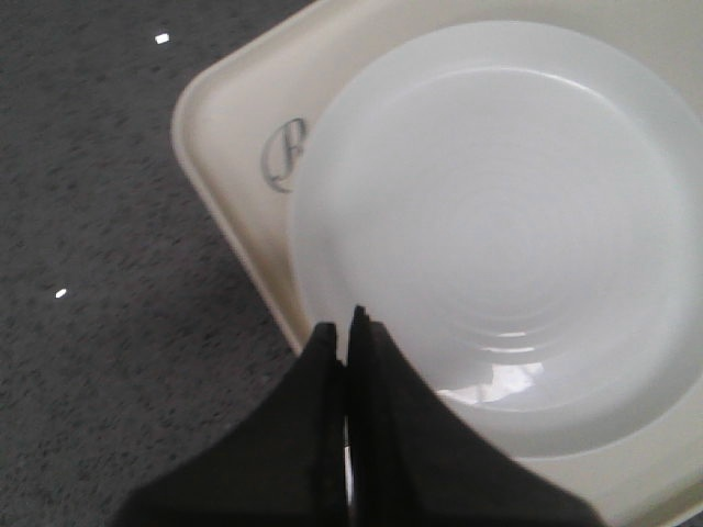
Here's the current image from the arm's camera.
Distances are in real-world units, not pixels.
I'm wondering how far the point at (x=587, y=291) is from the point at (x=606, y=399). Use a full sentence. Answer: The 3D distance between the point at (x=606, y=399) and the point at (x=587, y=291) comes to 4.5 centimetres.
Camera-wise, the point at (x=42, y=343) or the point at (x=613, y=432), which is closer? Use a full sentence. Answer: In this photo, of the point at (x=42, y=343) and the point at (x=613, y=432), the one closer to the camera is the point at (x=613, y=432).
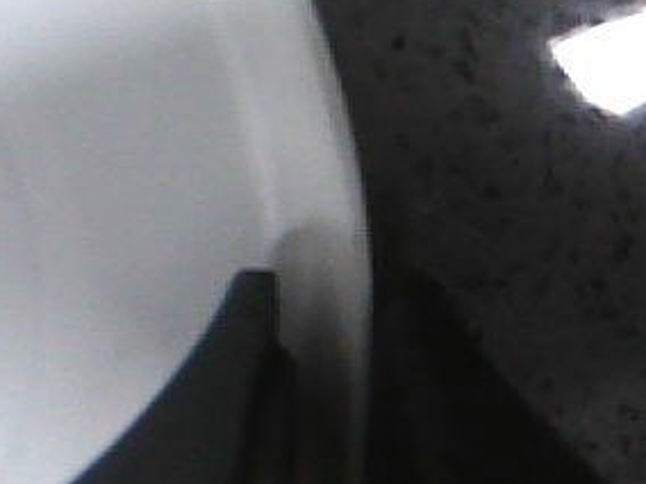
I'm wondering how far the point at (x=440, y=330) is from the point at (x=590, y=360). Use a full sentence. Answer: The 3D distance between the point at (x=590, y=360) and the point at (x=440, y=330) comes to 2.7 centimetres.
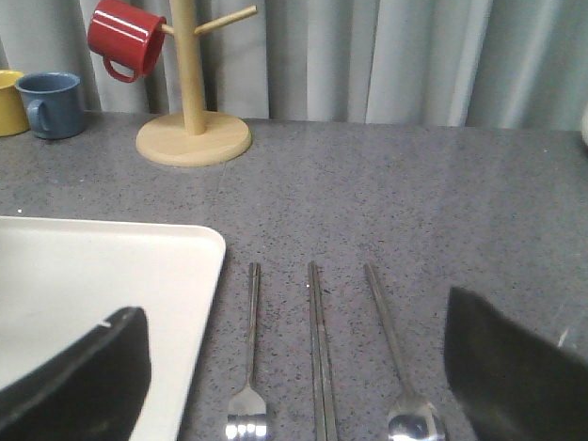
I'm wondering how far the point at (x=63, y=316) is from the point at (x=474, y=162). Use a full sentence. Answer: The 3D distance between the point at (x=474, y=162) and the point at (x=63, y=316) comes to 49.0 centimetres.
